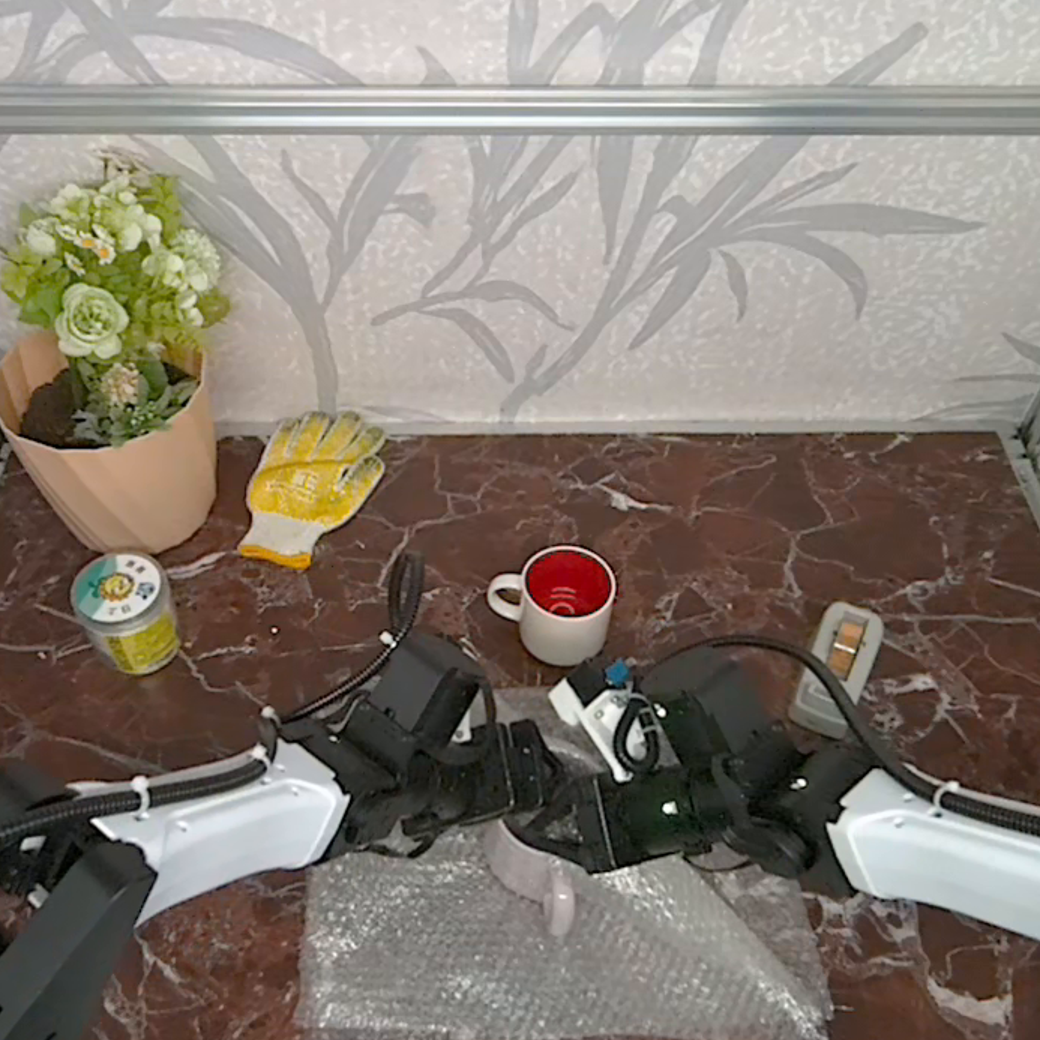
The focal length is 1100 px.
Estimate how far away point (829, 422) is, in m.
1.263
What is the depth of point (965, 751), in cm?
98.4
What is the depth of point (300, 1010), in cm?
83.5
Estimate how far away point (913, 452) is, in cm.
121.3
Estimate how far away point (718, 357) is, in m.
1.209
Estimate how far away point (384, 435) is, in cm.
122.6
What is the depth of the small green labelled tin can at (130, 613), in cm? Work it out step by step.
Actual span ≈ 12.1 cm
Edge pixels: (101, 554), (160, 672)
Span in the image = √((160 - 101)² + (672 - 554)²) = 132 px
Depth = focal length · actual span / span in the image = 1100 · 12.1 / 132 = 100.8 cm
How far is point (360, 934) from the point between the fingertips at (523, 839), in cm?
15.2
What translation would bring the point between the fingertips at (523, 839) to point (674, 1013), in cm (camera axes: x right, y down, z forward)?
11.3, 12.8, -0.8
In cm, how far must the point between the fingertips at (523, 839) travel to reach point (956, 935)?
36.2
